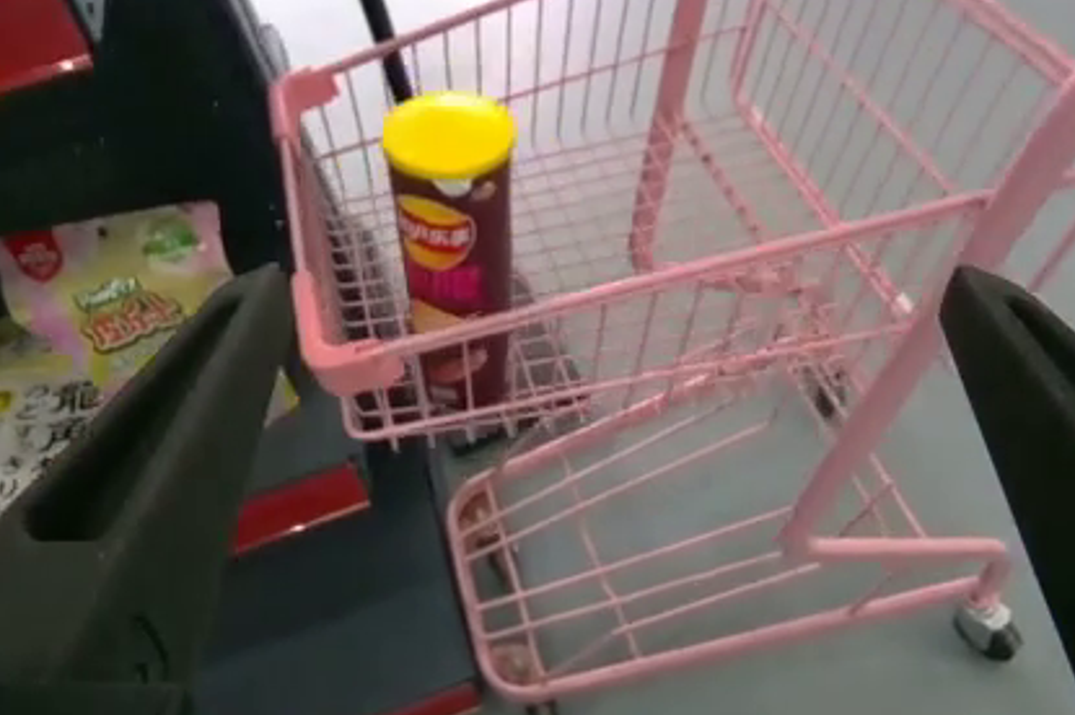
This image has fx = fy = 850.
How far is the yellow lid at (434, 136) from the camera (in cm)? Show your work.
Physical size ~ 6.7 cm
Edge pixels: (384, 136), (514, 136)
Size in the image = 514 - 384 = 130 px
Depth = focal length * physical size / size in the image = 850 * 6.7 / 130 = 43.8 cm
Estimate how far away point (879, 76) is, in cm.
171.9
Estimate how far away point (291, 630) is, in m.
1.008
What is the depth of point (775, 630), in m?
0.976
